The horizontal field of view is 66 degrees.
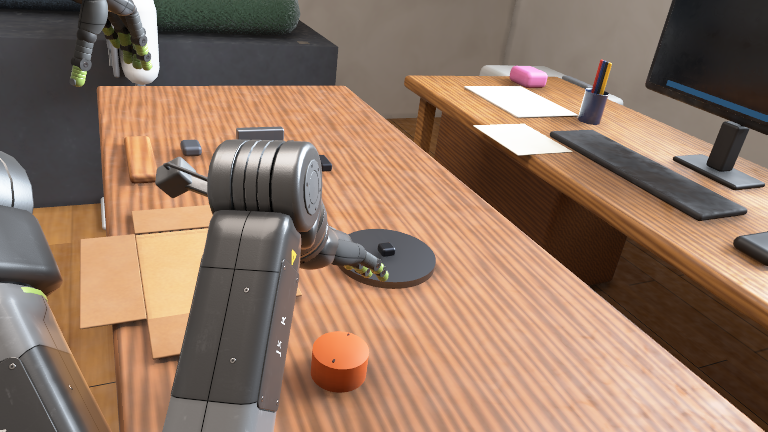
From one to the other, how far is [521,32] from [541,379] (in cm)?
369.5

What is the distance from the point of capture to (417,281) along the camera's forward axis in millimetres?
884

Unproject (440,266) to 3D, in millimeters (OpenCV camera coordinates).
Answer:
(90, 81, 944)

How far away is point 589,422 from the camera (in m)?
0.68

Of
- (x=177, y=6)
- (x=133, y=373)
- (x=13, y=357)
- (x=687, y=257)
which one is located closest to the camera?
(x=13, y=357)

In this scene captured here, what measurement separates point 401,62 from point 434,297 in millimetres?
3274

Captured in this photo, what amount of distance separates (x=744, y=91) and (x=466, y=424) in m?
1.25

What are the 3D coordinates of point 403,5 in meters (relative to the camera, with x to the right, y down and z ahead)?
(0.124, -1.339, 3.751)

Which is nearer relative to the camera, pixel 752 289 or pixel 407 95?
pixel 752 289

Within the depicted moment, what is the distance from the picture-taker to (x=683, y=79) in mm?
1598

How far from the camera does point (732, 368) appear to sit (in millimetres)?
2068

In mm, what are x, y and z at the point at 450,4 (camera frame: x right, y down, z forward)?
(438, -1392, 3881)

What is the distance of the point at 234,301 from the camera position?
15.20 inches

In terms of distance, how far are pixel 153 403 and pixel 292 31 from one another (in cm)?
249.7

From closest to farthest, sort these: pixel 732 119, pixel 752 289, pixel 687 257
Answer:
pixel 752 289 < pixel 687 257 < pixel 732 119

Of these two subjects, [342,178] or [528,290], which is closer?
[528,290]

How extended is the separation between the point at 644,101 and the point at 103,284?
305.9 centimetres

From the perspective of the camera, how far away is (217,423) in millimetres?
358

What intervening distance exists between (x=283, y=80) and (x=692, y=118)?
2.00 m

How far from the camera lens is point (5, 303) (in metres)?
0.37

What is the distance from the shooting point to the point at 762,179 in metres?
1.57

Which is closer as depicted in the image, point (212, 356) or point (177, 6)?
point (212, 356)

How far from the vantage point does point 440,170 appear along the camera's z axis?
51.28 inches
